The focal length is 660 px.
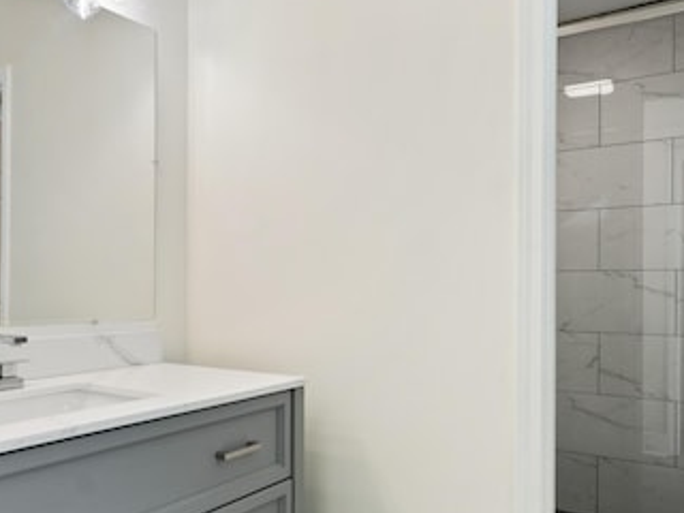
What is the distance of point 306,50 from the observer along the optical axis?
6.40ft

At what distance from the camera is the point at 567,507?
3099 millimetres

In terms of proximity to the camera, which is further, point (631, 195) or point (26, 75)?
point (631, 195)

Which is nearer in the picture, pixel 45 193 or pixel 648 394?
pixel 45 193

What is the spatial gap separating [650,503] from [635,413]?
0.38 m

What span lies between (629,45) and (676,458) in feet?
5.94

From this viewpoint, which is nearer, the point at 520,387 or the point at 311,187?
the point at 520,387

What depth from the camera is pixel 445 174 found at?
1715 millimetres

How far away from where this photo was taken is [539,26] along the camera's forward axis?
5.26 feet

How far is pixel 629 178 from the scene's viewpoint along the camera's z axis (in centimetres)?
309

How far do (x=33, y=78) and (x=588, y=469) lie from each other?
9.17 ft

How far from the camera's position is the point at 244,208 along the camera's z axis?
2.06 meters

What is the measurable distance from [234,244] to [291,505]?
2.73 ft

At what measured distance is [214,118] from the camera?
2.14 metres

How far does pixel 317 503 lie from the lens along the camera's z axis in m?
1.88

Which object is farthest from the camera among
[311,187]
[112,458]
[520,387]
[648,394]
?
[648,394]

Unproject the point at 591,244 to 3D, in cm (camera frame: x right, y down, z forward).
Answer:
(112, -5, 316)

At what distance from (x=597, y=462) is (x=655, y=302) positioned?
2.51 ft

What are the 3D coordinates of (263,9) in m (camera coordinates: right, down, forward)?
(-0.25, -0.75, 2.04)

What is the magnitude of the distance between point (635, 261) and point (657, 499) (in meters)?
1.03

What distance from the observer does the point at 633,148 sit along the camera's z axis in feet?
10.1

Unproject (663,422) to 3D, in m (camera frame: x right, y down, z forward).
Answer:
(1.36, 0.72, 2.96)

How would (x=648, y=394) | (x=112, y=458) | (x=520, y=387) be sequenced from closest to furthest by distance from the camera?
(x=112, y=458), (x=520, y=387), (x=648, y=394)
